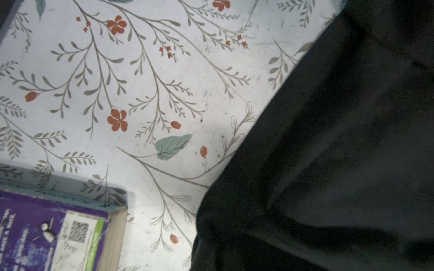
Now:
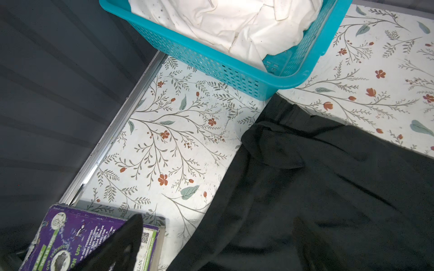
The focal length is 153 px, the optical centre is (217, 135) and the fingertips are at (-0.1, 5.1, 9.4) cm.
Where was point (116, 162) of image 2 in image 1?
[15, 80]
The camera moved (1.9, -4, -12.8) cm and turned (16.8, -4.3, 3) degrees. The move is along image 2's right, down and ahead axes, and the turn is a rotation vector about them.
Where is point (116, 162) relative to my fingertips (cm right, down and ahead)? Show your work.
In image 1: (15, 80)
Lens distortion: small
Without the rotation = (15, 80) rotated by (-16.8, 4.3, -3) degrees = (50, 138)
Parallax in x = 50 - 116 = -66 px
Pixels from centre = 50 - 217 = -167 px
Depth = (focal length * move right - pixels from centre * move ahead) / parallax = (153 * 1.9 - (-167) * (-12.8)) / (-66) = (290.7 - 2137.6) / (-66) = -1846.9 / (-66) = 28.0 cm
Right of the camera ~ -18.5 cm
Down from the camera ~ 4.6 cm
From the fingertips = (right, down, depth) - fingertips = (-18.5, 4.6, 28.0) - (-0.1, 5.1, 9.4) = (-18.4, -0.5, 18.6) cm
Between the fingers? no
